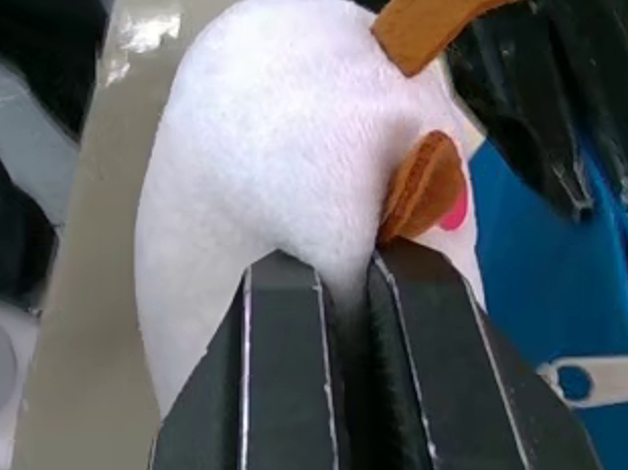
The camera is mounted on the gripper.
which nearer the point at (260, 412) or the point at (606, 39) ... the point at (260, 412)
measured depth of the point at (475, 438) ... 6.3 cm
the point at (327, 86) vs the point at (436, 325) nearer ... the point at (436, 325)
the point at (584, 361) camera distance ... 12.7 cm
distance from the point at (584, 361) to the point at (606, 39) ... 5.9 cm
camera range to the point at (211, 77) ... 10.2 cm
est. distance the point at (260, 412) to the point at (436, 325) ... 1.8 cm
